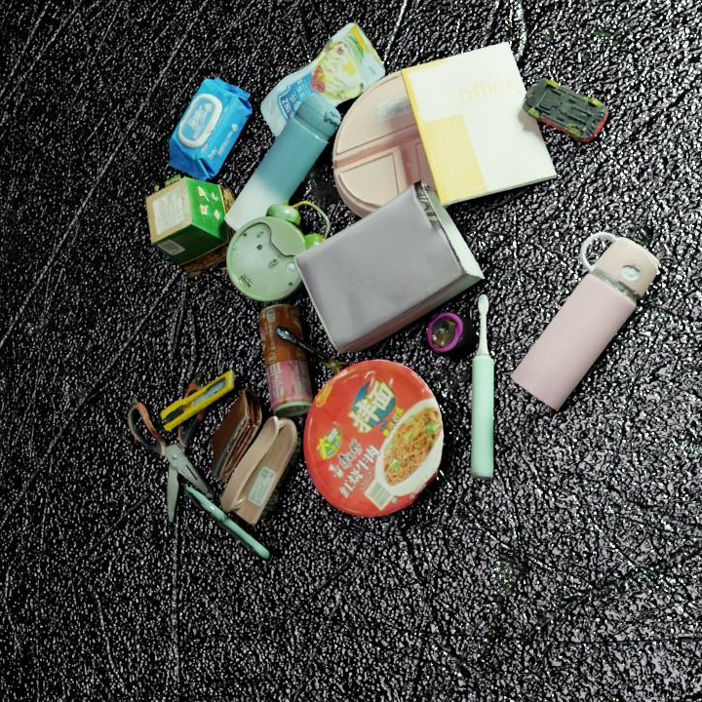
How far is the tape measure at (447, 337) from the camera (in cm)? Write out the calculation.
Opposite edges: (425, 335), (476, 335)
Real size across the line of sight ≈ 6.3 cm
Size in pixels = 476 - 425 = 51 px
Focal length ≈ 890 px
Distance = focal length × real size / size in pixels = 890 × 6.3 / 51 = 109.9 cm
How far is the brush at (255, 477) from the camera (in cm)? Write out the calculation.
Opposite edges: (291, 419), (237, 515)
Real size across the line of sight ≈ 14.6 cm
Size in pixels = √((291 - 237)² + (515 - 419)²) = 110 px
Distance = focal length × real size / size in pixels = 890 × 14.6 / 110 = 118.1 cm
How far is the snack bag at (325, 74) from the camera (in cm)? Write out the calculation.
Opposite edges: (268, 125), (372, 44)
Real size across the line of sight ≈ 19.1 cm
Size in pixels = √((372 - 268)² + (125 - 44)²) = 132 px
Distance = focal length × real size / size in pixels = 890 × 19.1 / 132 = 128.8 cm
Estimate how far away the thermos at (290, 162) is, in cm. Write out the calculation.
Opposite edges: (324, 96), (235, 230)
Real size across the line of sight ≈ 22.8 cm
Size in pixels = √((324 - 235)² + (230 - 96)²) = 161 px
Distance = focal length × real size / size in pixels = 890 × 22.8 / 161 = 126.0 cm
